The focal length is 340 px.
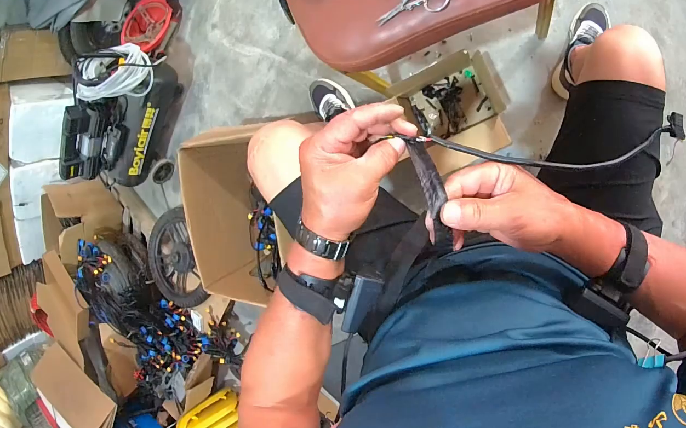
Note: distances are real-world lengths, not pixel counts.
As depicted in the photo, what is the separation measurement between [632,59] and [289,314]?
0.446 metres

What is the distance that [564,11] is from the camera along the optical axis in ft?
1.917

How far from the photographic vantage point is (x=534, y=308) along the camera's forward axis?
25.3cm

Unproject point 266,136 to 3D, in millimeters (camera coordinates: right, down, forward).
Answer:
(-110, -104, 452)

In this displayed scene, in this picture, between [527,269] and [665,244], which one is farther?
[527,269]

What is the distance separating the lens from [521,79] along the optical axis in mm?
685

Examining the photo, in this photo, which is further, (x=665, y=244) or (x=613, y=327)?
(x=613, y=327)

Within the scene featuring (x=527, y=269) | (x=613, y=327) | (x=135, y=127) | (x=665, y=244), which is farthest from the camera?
(x=135, y=127)

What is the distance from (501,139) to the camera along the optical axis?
64.0 cm

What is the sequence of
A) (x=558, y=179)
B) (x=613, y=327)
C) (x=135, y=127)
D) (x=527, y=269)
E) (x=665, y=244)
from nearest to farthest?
(x=665, y=244) < (x=613, y=327) < (x=527, y=269) < (x=558, y=179) < (x=135, y=127)

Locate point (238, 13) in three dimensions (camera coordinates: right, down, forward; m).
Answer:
(-0.403, -0.676, 0.986)

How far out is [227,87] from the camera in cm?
107.6

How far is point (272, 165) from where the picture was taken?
1.470ft

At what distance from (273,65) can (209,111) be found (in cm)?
32.8

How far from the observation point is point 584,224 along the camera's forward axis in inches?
9.12

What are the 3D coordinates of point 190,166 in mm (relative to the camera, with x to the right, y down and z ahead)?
(-430, -124, 862)

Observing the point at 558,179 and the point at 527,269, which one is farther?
the point at 558,179

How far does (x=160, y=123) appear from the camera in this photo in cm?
113.1

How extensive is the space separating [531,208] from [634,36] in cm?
25.5

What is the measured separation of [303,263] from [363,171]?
102 mm

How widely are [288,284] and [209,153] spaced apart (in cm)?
74.0

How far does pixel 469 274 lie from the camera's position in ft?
1.120

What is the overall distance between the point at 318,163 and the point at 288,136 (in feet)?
0.642
